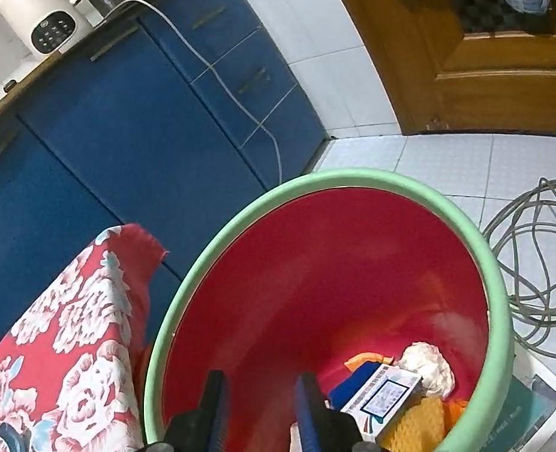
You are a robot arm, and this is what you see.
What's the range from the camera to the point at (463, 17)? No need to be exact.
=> About 76 cm from the camera.
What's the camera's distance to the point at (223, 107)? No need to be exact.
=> 99 cm, roughly.
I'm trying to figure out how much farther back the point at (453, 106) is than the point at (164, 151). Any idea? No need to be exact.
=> Roughly 13 cm farther from the camera.
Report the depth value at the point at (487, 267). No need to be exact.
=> Around 17 cm.
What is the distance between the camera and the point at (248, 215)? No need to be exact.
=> Maybe 30 cm.
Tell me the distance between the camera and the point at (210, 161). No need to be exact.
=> It's roughly 97 cm from the lens.
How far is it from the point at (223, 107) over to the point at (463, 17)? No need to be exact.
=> About 71 cm.
